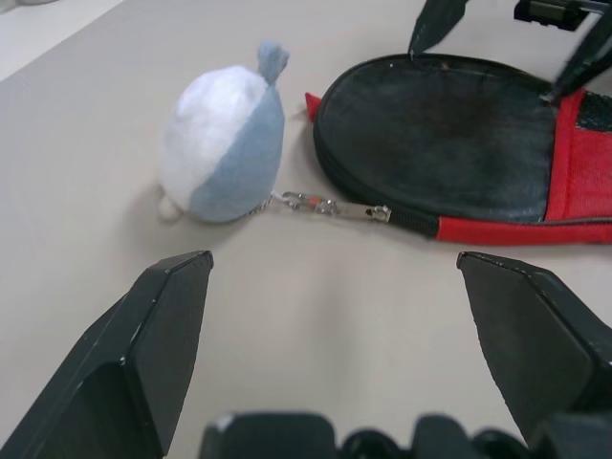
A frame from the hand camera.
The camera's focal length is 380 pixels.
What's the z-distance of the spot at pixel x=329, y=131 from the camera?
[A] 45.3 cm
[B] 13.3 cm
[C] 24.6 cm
[C] 24.6 cm
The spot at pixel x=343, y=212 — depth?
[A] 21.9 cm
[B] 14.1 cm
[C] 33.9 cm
[A] 21.9 cm
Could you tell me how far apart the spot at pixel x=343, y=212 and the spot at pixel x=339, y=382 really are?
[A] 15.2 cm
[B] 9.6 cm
[B] 9.6 cm
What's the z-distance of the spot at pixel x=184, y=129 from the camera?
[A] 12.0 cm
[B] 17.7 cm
[B] 17.7 cm
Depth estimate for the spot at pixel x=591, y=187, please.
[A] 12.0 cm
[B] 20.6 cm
[B] 20.6 cm
